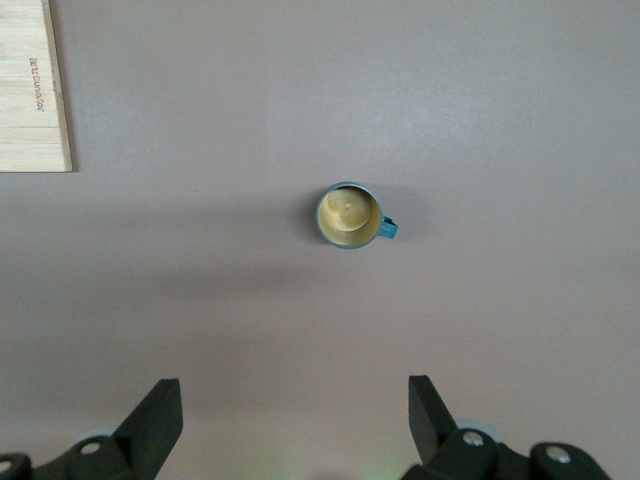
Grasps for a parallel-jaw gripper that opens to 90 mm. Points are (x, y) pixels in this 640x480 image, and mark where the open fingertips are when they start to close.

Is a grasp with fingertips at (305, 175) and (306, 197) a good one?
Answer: No

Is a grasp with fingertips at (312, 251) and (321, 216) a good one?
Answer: No

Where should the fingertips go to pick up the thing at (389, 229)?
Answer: [[364, 210], [387, 205]]

